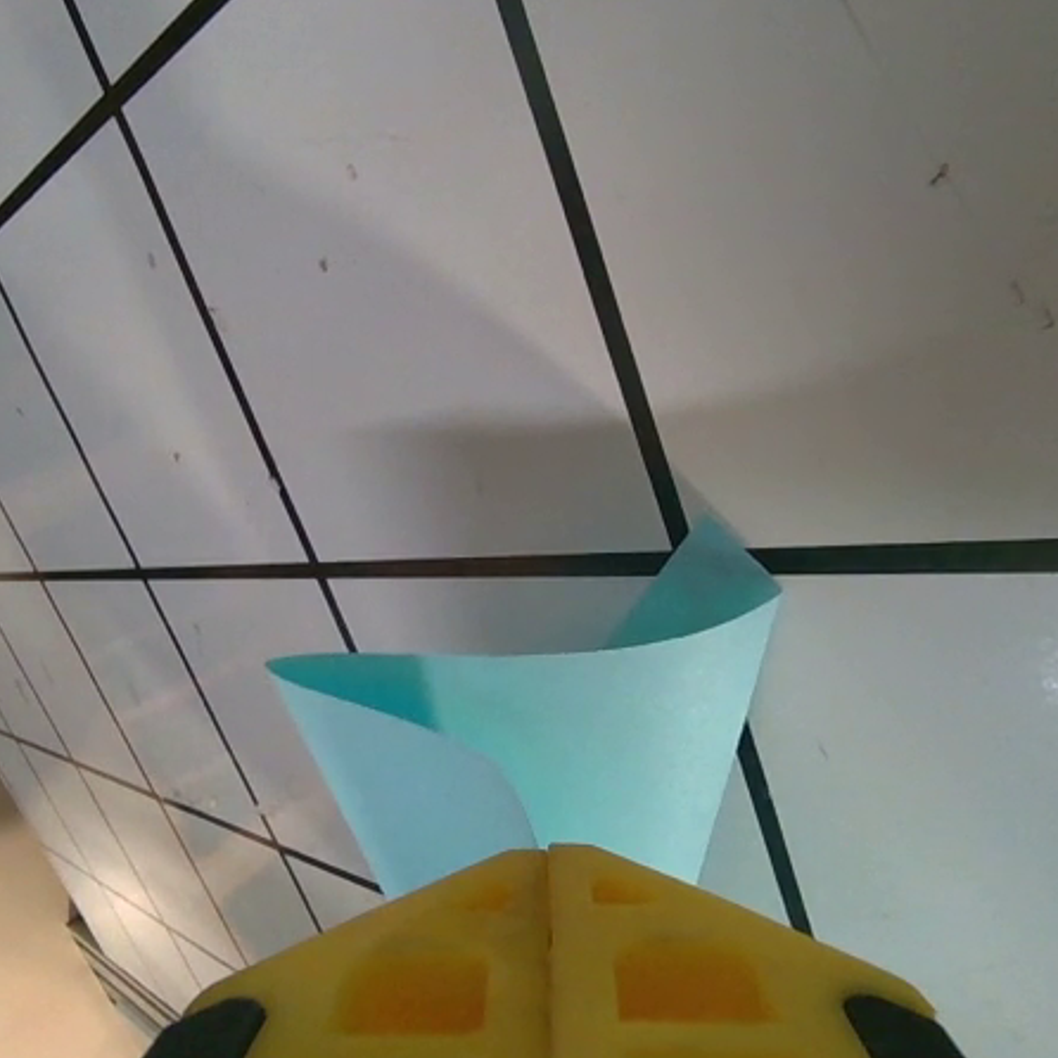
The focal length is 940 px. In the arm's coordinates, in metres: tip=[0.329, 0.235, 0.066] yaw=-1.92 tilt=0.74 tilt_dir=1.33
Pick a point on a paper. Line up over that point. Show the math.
Paper: at (461, 757)
Spot straight below the gripper: (804, 653)
Error right in the image ≈ -0.026 m
Error up in the image ≈ -0.006 m
Image right, in the arm's axes = (cos(yaw), sin(yaw)) = (cos(-1.92), sin(-1.92)) = (-0.342, -0.940)
Image up, in the arm's axes = (-sin(yaw), cos(yaw)) = (0.940, -0.342)
Move = error right * image right + error up * image up = -0.026 * (-0.342, -0.940) + (-0.006) * (0.940, -0.342) = (0.003, 0.026) m
Goal = tip + move = (0.329, 0.235) + (0.003, 0.026) = (0.332, 0.261) m
Distance to move = sqrt(0.003^2 + 0.026^2) = 0.026 m
Lined up before the move (within 0.02 m)? 0.026 >= 0.02, so no
